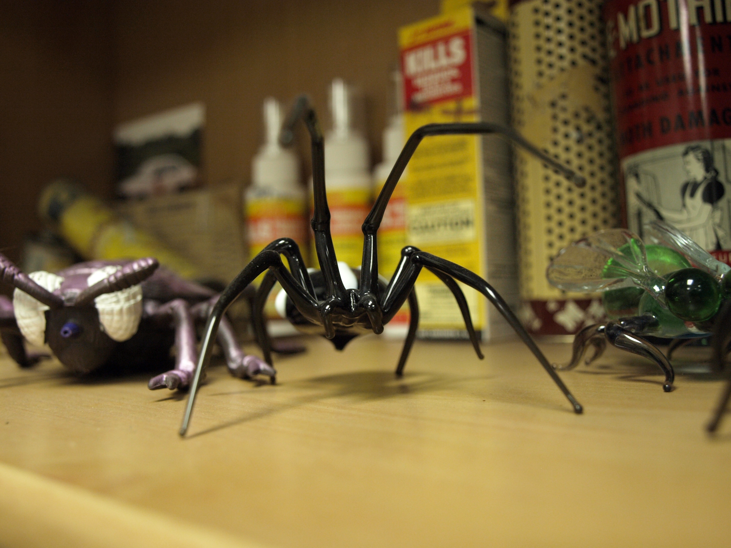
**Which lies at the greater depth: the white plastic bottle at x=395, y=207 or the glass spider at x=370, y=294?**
white plastic bottle

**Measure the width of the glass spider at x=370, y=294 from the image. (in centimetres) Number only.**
11.1

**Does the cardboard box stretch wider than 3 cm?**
yes

